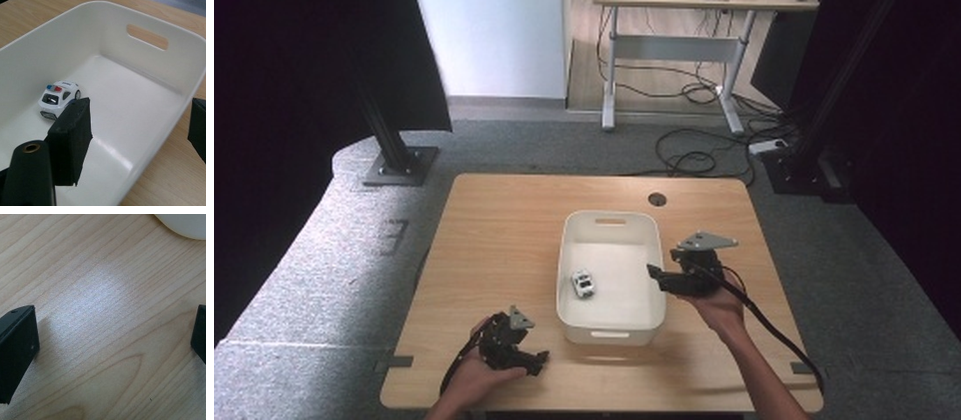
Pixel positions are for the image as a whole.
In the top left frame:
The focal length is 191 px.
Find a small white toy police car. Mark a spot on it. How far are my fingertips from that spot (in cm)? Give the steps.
Where the fingertips would meet: pixel (138, 112), depth ≈ 11.2 cm
Small white toy police car: pixel (59, 99), depth ≈ 24.5 cm
Ahead = object depth - fingertip depth = 24.5 - 11.2 = 13.3 cm
Right of the fingertips ≈ -9.1 cm
Down from the fingertips ≈ -0.9 cm
Distance = √(ahead² + right² + down²) = √(13.3² + (-9.1)² + (-0.9)²) = 16.1 cm
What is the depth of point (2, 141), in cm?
25.0
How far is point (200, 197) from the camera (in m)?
0.206
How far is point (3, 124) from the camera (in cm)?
25.5
